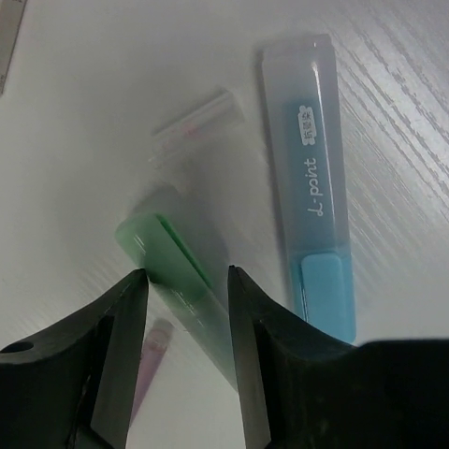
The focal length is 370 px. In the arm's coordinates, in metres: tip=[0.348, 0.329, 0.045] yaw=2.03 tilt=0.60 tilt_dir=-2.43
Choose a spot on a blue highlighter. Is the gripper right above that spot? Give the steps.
Blue highlighter: at (311, 224)
Spot straight below the gripper: (187, 275)
Gap right in the picture ≈ 0.046 m
Gap up in the picture ≈ 0.023 m
Picture right, in the arm's axes = (cos(yaw), sin(yaw)) = (cos(2.03), sin(2.03)) = (-0.443, 0.896)
Picture up, in the arm's axes = (-sin(yaw), cos(yaw)) = (-0.896, -0.443)
Move = gap right * picture right + gap up * picture up = 0.046 * (-0.443, 0.896) + 0.023 * (-0.896, -0.443) = (-0.041, 0.031) m
New position = tip + move = (0.348, 0.329) + (-0.041, 0.031) = (0.307, 0.360) m
Distance to move = sqrt((-0.041)^2 + 0.031^2) = 0.051 m
Lined up (within 0.02 m)? 0.051 >= 0.02, so no
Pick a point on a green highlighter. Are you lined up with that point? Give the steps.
Green highlighter: at (169, 267)
Spot straight below the gripper: (187, 275)
Gap right in the picture ≈ -0.005 m
Gap up in the picture ≈ 0.005 m
Picture right, in the arm's axes = (cos(yaw), sin(yaw)) = (cos(2.03), sin(2.03)) = (-0.443, 0.896)
Picture up, in the arm's axes = (-sin(yaw), cos(yaw)) = (-0.896, -0.443)
Move = gap right * picture right + gap up * picture up = -0.005 * (-0.443, 0.896) + 0.005 * (-0.896, -0.443) = (-0.002, -0.007) m
New position = tip + move = (0.348, 0.329) + (-0.002, -0.007) = (0.346, 0.322) m
Distance to move = sqrt((-0.002)^2 + (-0.007)^2) = 0.007 m
Lined up (within 0.02 m)? 0.007 < 0.02, so yes
